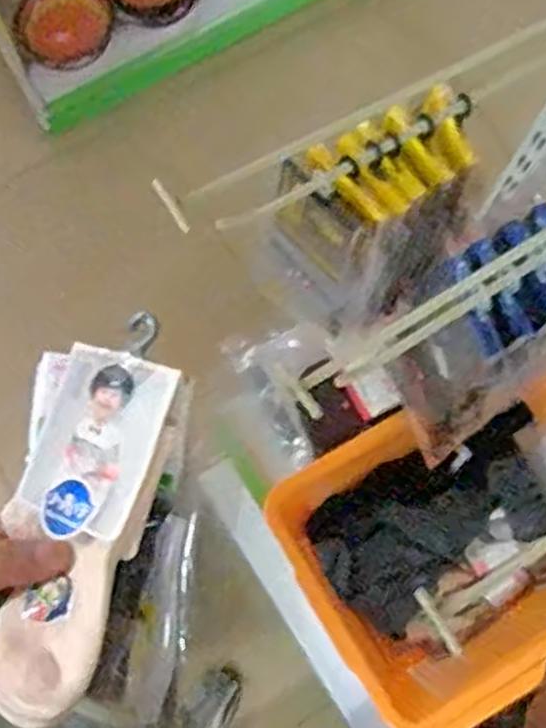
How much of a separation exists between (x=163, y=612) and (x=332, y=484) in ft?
1.709

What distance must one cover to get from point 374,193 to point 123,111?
48.24 inches

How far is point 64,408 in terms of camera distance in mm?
357

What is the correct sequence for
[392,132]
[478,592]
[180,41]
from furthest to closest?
[180,41]
[478,592]
[392,132]

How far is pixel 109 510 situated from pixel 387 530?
567 mm

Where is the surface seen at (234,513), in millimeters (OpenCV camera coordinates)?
(-57, 219, 1116)

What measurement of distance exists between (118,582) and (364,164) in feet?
0.969

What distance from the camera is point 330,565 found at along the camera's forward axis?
0.837 metres

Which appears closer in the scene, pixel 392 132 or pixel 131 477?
pixel 131 477

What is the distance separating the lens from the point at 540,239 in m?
0.427

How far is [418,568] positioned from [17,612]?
1.963ft

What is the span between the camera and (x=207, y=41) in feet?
5.166

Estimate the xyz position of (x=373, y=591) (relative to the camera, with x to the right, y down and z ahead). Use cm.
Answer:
(11.0, 25.2, 84.4)

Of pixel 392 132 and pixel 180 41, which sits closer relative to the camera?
pixel 392 132

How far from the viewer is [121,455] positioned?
0.334 m

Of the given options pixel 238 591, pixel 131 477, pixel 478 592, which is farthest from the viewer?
pixel 238 591

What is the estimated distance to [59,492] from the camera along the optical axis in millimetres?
341

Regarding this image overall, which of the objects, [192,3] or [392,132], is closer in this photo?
[392,132]

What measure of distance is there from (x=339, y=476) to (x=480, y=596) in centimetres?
20.1

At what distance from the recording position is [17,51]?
155.1 cm

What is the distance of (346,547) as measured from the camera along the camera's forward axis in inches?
33.22

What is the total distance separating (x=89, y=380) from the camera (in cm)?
35.3

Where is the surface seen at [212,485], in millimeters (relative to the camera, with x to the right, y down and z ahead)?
(-88, 177, 1105)
